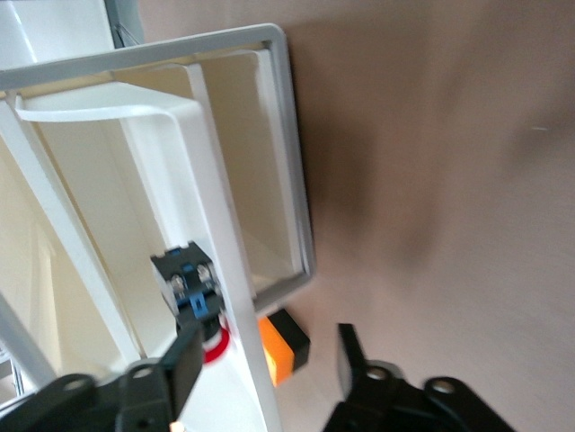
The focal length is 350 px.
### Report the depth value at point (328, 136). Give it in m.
roughly 0.313 meters

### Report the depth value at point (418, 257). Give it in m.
roughly 0.273 meters

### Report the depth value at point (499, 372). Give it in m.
roughly 0.245 meters

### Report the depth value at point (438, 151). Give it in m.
roughly 0.225 meters

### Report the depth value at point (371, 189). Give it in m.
roughly 0.290 meters

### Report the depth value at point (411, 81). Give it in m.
roughly 0.223 meters

